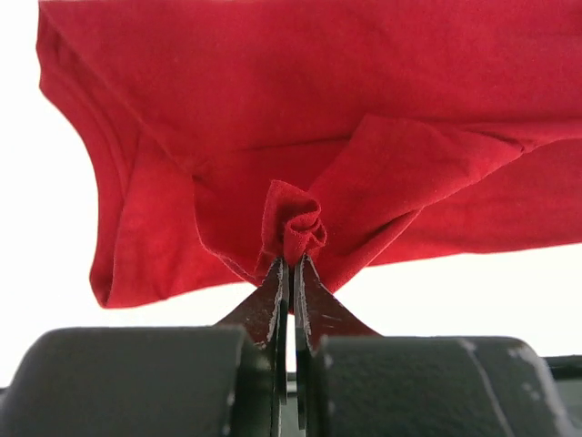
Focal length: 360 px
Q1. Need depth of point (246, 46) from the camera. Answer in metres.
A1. Its depth is about 0.23 metres.

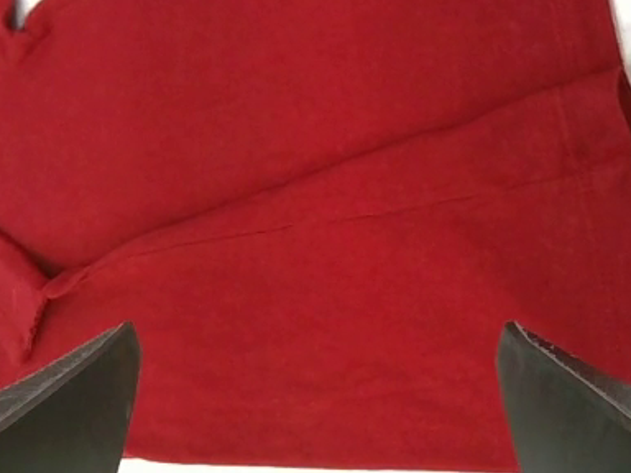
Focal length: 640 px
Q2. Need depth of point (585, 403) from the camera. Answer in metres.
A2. Its depth is about 0.10 metres.

